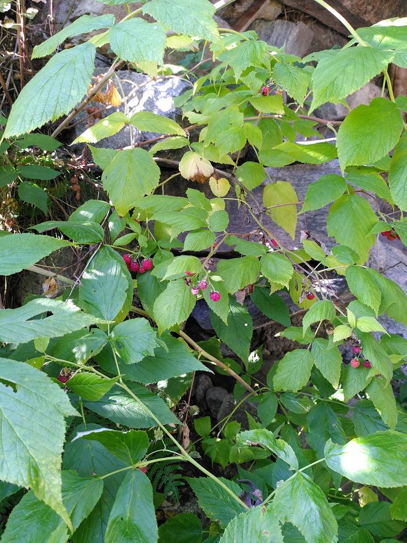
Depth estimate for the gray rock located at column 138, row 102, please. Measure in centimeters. 98.0 centimeters
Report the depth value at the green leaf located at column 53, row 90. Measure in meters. 0.489 meters
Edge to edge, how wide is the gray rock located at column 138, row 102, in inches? 8.4 inches
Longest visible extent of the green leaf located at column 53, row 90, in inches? 4.3 inches
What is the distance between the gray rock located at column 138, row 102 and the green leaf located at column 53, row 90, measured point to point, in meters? 0.510 meters
